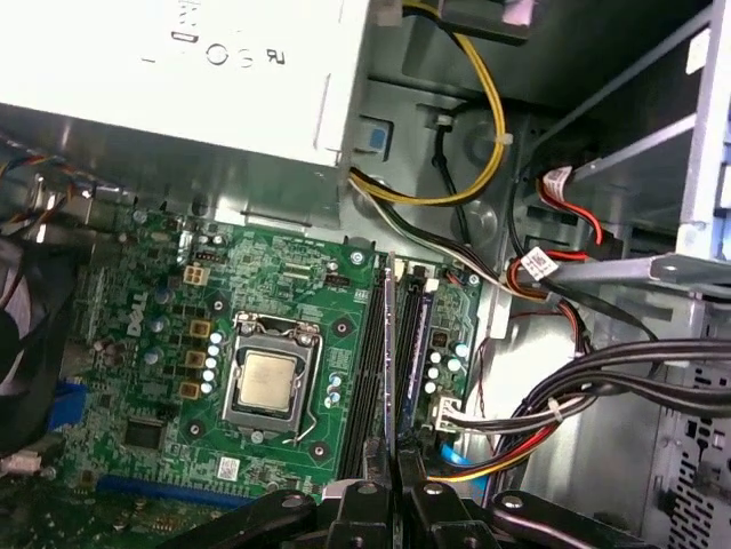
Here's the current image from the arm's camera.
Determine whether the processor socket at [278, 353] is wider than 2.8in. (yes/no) no
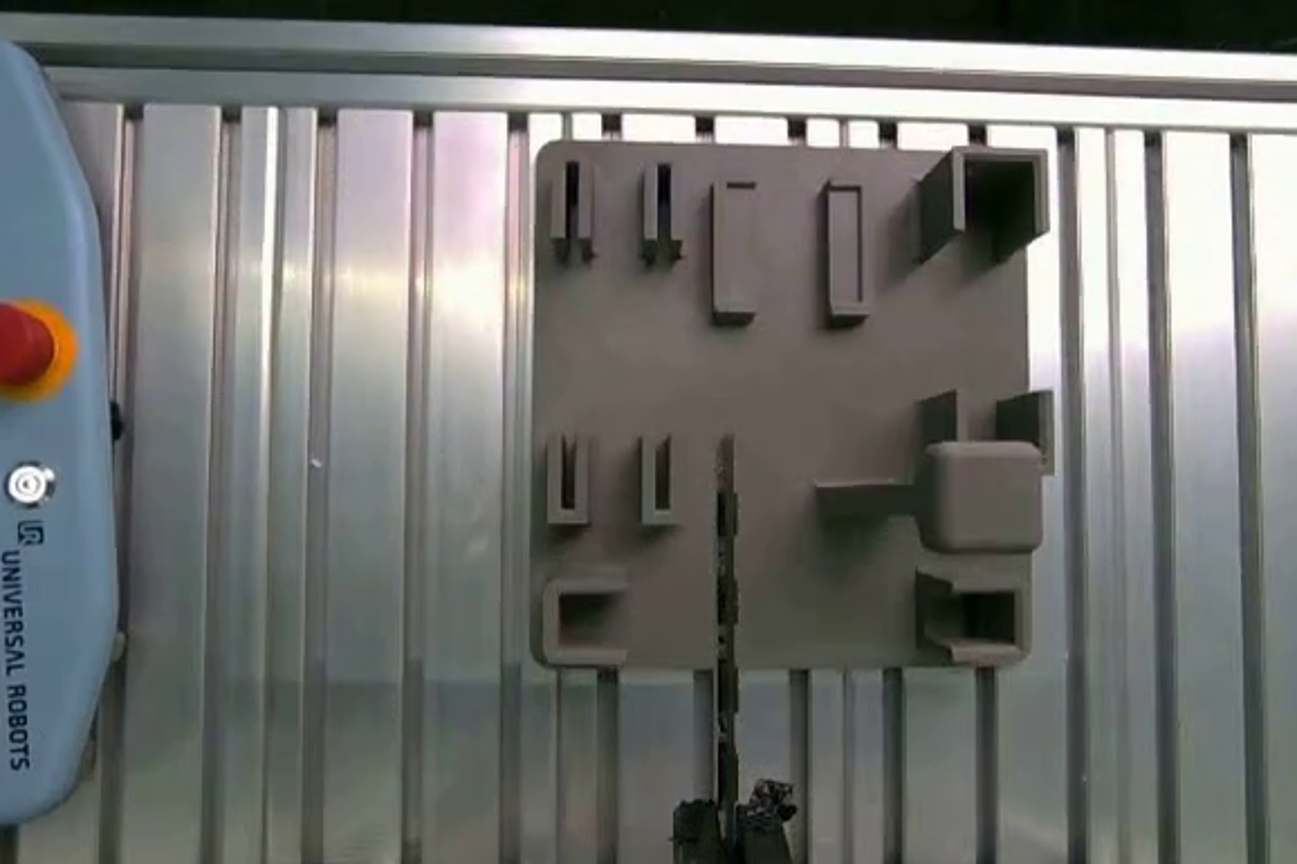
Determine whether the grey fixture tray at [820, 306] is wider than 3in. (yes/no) yes
